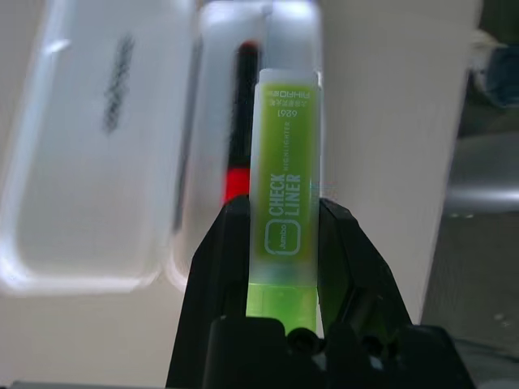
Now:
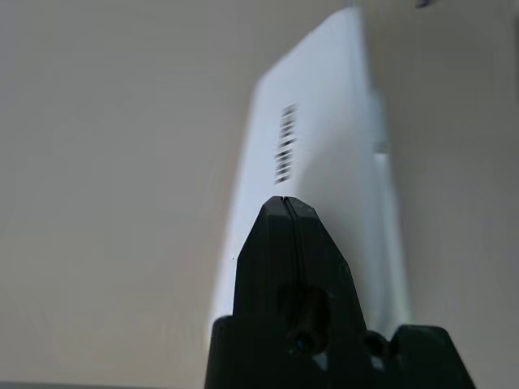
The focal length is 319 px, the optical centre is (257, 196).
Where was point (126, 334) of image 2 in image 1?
[89, 267]
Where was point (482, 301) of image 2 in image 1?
[385, 218]
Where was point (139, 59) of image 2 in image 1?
out of view
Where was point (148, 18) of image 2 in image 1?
out of view
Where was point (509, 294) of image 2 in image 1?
[409, 210]
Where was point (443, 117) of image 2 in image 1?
[384, 24]
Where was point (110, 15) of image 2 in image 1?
out of view
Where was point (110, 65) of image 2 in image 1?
out of view
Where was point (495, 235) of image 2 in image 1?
[409, 155]
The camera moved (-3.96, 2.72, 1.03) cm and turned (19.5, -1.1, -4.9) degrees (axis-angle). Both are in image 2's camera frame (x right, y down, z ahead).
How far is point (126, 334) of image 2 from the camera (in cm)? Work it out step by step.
Same point in image 1: (89, 267)
Lens distortion: small
Without the rotation = (89, 267) rotated by (-19.5, 1.1, 4.9) degrees = (63, 376)
Shift in x = 63 - 126 = -63 px
Pixels from centre = 63 - 257 = -194 px
Depth = (focal length * move right - pixels from centre * move ahead) / shift = (319 * (-3.96) - (-194) * 1.03) / (-63) = (-1263.24 - (-199.82)) / (-63) = -1063.42 / (-63) = 16.9 cm
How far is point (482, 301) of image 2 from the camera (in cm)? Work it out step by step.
Same point in image 1: (385, 218)
Lens distortion: small
Without the rotation = (385, 218) rotated by (-19.5, 1.1, 4.9) degrees = (397, 348)
Shift in x = 397 - 482 = -85 px
Pixels from centre = 397 - 257 = 140 px
Depth = (focal length * move right - pixels from centre * move ahead) / shift = (319 * (-3.96) - 140 * 1.03) / (-85) = (-1263.24 - 144.2) / (-85) = -1407.44 / (-85) = 16.6 cm
